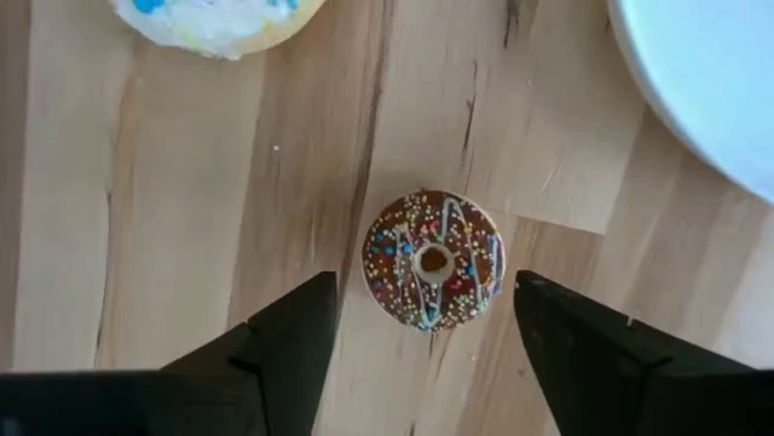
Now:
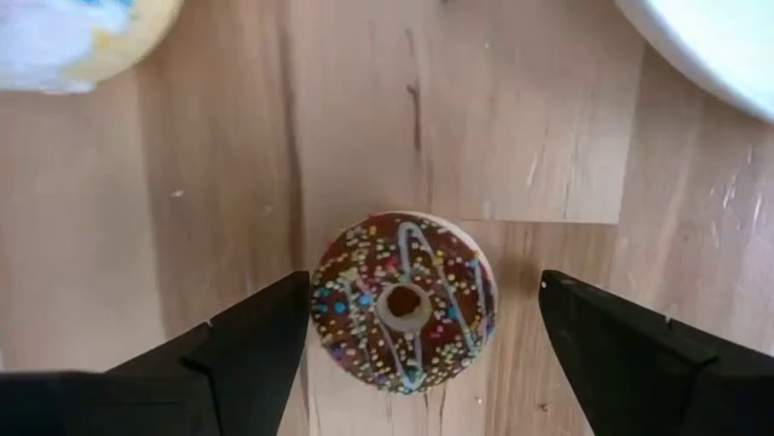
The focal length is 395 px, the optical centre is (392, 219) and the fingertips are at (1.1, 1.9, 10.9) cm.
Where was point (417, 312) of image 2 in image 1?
[441, 270]
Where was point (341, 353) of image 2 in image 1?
[381, 285]
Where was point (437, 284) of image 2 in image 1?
[464, 246]
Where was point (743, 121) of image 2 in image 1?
[711, 177]
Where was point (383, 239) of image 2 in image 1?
[432, 206]
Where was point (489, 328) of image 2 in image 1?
[495, 289]
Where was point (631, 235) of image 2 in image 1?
[614, 246]
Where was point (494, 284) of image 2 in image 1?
[504, 258]
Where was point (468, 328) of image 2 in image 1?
[481, 285]
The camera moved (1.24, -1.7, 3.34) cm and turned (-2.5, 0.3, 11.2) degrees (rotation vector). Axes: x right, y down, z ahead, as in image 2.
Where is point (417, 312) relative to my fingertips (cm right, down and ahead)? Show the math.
In image 1: (441, 270)
Lens distortion: small
With the camera's turn undone = (441, 270) rotated by (2.5, -0.3, -11.2) degrees = (446, 242)
Shift in y = 242 − 312 = -70 px
Pixels from centre = 242 − 219 = 23 px
Depth = (focal length × move down − pixels from centre × move ahead) ÷ shift = (395 × (-1.7) − 23 × 3.34) ÷ (-70) = (-671.5 − 76.82) ÷ (-70) = -748.32 ÷ (-70) = 10.7 cm
Right of the camera = (x − centre x) × depth ÷ focal length = (417 − 392) × 10.7 ÷ 395 = 0.7 cm
Down from the camera = (y − centre y) × depth ÷ focal length = (312 − 219) × 10.7 ÷ 395 = 2.5 cm
Offset = (right, down, depth) − fingertips = (0.7, 2.5, 10.7) − (1.1, 1.9, 10.9) = (-0.4, 0.6, -0.2) cm
Would the fingertips close on that exact spot? yes
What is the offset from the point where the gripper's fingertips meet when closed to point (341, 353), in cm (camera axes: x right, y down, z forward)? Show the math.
In image 1: (381, 285)
Lens distortion: small
With the camera's turn undone = (381, 285) rotated by (2.5, -0.3, -11.2) degrees = (390, 269)
Shift in y = 269 − 353 = -84 px
Pixels from centre = 269 − 219 = 50 px
Depth = (focal length × move down − pixels from centre × move ahead) ÷ shift = (395 × (-1.7) − 50 × 3.34) ÷ (-84) = (-671.5 − 167) ÷ (-84) = -838.5 ÷ (-84) = 10.0 cm
Right of the camera = (x − centre x) × depth ÷ focal length = (341 − 392) × 10.0 ÷ 395 = -1.3 cm
Down from the camera = (y − centre y) × depth ÷ focal length = (353 − 219) × 10.0 ÷ 395 = 3.4 cm
Offset = (right, down, depth) − fingertips = (-1.3, 3.4, 10.0) − (1.1, 1.9, 10.9) = (-2.4, 1.5, -0.9) cm
Would the fingertips close on that exact spot? maybe
